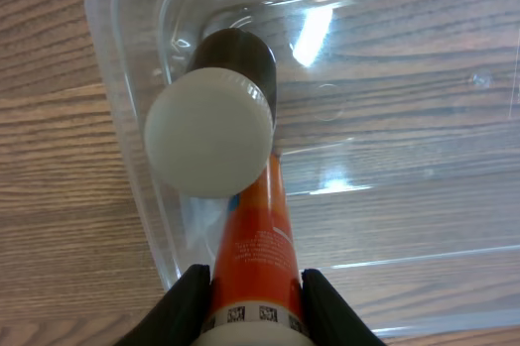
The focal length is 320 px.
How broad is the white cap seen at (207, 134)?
Approximately 3cm.
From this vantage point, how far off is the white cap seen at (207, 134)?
I'd say 7cm.
